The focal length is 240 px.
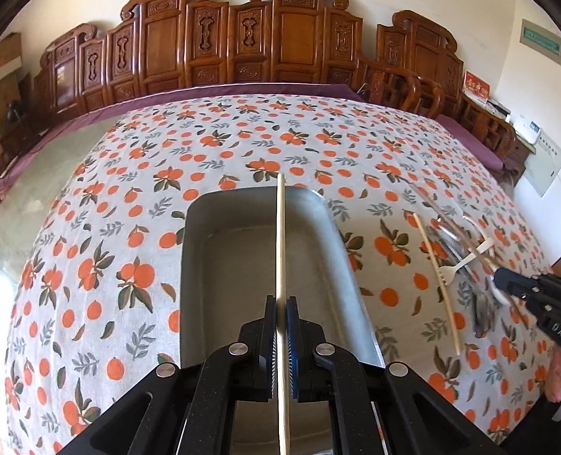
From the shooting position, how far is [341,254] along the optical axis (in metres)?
0.17

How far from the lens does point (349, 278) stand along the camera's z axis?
0.16 m

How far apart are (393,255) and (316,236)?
3.63 inches

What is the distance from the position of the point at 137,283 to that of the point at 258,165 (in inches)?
8.84

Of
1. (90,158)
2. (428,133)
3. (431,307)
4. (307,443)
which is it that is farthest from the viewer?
(428,133)

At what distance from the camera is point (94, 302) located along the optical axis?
0.579 feet

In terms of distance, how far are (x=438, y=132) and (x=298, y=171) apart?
560 mm

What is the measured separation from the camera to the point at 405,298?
8.14 inches

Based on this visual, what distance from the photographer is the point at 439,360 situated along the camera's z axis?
161mm

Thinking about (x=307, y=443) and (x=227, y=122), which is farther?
(x=227, y=122)

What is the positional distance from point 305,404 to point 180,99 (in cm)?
110.7

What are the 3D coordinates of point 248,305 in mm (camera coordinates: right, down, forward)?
(-27, 67, 193)

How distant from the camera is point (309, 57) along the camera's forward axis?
3.257 feet

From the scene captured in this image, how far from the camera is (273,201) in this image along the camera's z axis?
22.8cm

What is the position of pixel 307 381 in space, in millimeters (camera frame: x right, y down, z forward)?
(9, 50, 65)

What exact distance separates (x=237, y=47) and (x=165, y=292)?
1.23m

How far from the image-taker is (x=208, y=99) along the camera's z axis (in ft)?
1.75

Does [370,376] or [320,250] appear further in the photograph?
[320,250]

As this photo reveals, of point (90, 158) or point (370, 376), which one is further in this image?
point (90, 158)

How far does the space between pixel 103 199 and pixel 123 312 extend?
19.3 cm

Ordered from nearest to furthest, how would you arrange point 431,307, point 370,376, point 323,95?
point 370,376, point 431,307, point 323,95

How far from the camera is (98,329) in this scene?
16.0 cm

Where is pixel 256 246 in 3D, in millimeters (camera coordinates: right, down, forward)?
(-24, 19, 233)
